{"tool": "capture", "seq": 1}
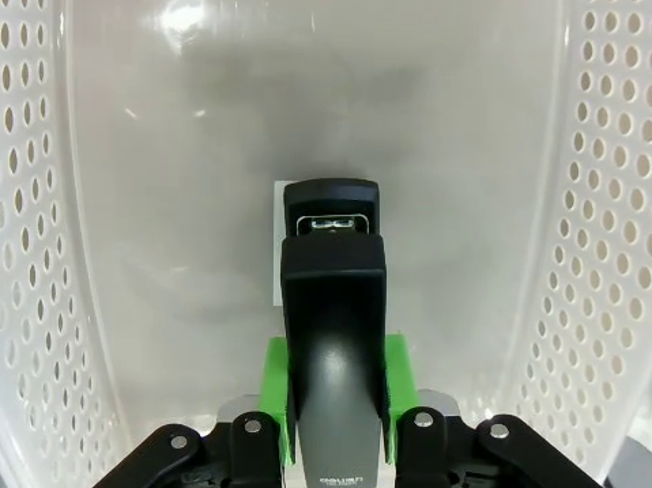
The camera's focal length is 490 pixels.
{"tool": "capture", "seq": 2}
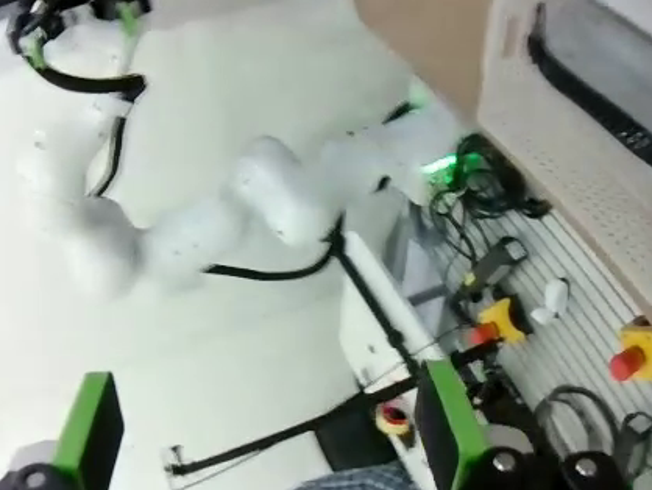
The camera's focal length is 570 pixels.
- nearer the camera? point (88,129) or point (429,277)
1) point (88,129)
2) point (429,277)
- 1
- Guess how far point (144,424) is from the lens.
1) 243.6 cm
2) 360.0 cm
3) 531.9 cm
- 1
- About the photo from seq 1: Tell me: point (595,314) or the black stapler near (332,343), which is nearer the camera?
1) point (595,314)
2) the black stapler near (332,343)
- 2
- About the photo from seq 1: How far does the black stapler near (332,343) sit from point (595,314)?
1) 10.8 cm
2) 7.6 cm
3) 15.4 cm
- 1
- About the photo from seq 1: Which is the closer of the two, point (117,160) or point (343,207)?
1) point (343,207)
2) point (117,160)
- 1
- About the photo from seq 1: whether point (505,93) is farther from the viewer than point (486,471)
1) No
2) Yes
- 2
